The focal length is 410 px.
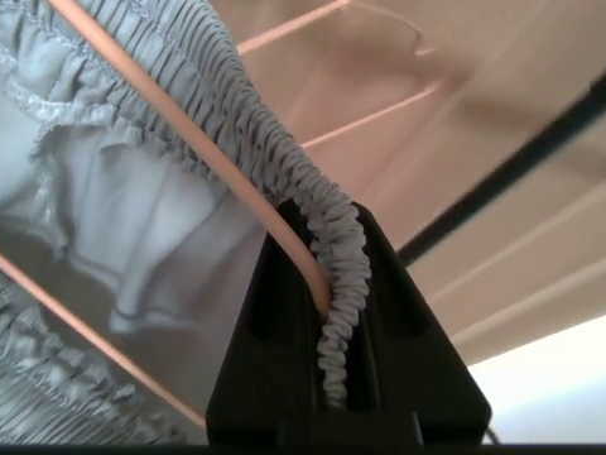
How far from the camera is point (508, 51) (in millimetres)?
445

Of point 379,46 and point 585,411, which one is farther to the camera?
point 585,411

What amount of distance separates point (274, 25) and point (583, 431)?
104.5cm

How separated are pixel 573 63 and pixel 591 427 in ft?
2.664

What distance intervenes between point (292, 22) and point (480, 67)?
222 millimetres

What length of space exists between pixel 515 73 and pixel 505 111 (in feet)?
0.198

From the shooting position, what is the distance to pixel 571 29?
1.422 feet

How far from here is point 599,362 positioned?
881 millimetres

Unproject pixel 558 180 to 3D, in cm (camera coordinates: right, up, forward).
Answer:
(42.4, 7.9, 68.1)

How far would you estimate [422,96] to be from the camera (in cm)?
48.5

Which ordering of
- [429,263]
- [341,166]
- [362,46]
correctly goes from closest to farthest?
[362,46], [341,166], [429,263]

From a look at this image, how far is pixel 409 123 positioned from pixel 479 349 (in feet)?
2.676

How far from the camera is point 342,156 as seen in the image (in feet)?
1.827

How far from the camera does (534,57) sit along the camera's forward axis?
1.507 feet

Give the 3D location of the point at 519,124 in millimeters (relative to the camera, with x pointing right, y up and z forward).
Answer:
(291, 138, 552)

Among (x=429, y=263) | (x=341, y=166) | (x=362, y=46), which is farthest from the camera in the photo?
(x=429, y=263)

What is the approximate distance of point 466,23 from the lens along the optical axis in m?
0.408

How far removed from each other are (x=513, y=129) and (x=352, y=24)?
0.296 m

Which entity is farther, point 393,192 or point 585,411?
point 585,411

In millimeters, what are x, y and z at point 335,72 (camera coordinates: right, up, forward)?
(35, 168, 441)

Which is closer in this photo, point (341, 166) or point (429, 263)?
point (341, 166)

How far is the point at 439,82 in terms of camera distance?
47.2 cm

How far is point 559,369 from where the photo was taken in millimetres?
950
